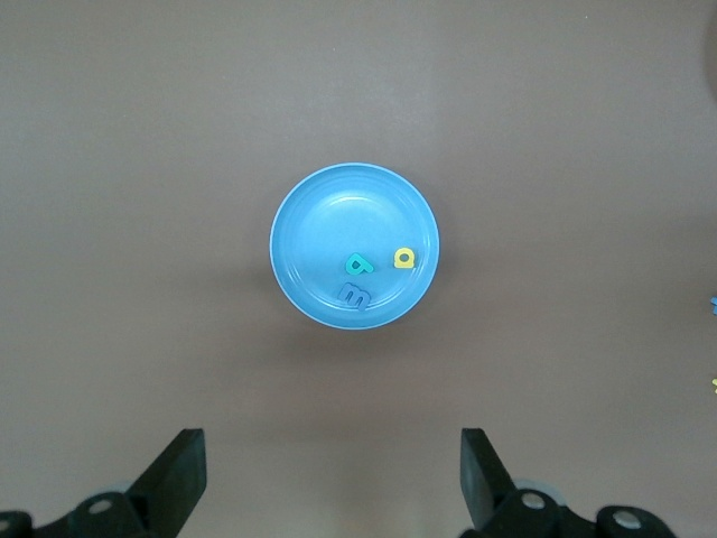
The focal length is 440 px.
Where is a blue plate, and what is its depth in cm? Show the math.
Position in the image: (354, 230)
Edges: (270, 246), (438, 246)
Size in the image = 438 − 270 = 168 px
True size ≈ 19.8 cm
Depth = focal length × true size / size in the image = 440 × 19.8 / 168 = 51.9 cm
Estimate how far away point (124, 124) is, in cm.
49.7
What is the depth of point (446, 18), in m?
0.48
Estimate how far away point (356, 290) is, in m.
0.54
